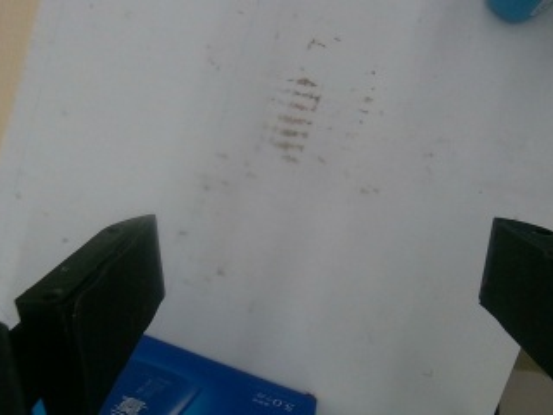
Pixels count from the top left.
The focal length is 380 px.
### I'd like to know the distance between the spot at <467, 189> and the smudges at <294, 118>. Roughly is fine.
6 in

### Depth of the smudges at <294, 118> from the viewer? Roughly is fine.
13 in

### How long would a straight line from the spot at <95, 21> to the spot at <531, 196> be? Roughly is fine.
16 in

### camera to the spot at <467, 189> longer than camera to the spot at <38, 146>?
no

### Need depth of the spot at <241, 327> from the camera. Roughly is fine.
13 in

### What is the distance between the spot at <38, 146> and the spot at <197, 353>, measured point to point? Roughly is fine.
10 in

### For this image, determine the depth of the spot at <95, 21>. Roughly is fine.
14 in

